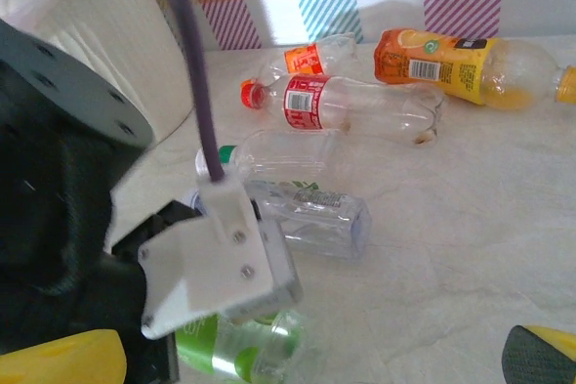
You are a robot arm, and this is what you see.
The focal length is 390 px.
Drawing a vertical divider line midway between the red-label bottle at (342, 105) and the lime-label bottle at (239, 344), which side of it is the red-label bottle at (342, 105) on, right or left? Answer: right
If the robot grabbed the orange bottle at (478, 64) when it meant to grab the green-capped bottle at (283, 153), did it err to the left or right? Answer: right
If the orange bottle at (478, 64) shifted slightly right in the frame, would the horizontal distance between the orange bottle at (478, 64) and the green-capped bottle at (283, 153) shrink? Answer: no
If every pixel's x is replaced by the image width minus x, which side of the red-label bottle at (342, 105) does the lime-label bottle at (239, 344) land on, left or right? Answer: right
